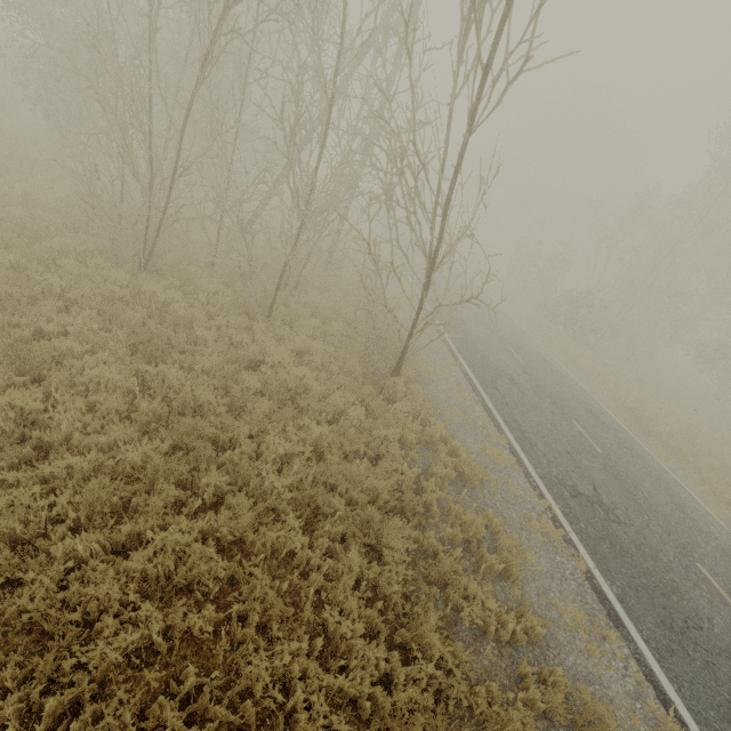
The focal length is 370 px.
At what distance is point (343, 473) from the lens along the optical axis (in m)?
6.72

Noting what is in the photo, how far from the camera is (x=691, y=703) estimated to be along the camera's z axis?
5.77 meters

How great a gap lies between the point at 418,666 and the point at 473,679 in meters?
1.08

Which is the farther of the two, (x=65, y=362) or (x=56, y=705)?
(x=65, y=362)

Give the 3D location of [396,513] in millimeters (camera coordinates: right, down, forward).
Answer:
(598, 2814, 6953)

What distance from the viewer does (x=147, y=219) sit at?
946cm

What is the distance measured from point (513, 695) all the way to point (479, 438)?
19.1ft

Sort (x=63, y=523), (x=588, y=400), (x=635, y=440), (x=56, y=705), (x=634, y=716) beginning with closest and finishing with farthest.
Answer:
1. (x=56, y=705)
2. (x=63, y=523)
3. (x=634, y=716)
4. (x=635, y=440)
5. (x=588, y=400)

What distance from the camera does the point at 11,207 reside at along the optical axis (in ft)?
30.1

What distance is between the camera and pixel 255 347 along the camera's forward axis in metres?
8.70

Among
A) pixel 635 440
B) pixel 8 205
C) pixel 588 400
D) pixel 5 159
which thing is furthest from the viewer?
pixel 588 400

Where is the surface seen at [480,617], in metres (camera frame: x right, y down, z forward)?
(1.75, 3.84, 5.57)

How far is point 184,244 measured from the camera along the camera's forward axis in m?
12.1

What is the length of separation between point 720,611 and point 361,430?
27.6ft

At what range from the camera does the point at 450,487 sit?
7.91 meters

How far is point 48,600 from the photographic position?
3617 mm

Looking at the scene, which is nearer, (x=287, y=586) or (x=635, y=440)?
(x=287, y=586)

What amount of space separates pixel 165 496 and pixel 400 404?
214 inches

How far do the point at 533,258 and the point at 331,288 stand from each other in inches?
904

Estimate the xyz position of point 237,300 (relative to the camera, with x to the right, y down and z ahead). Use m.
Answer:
(-3.53, -1.77, 10.03)
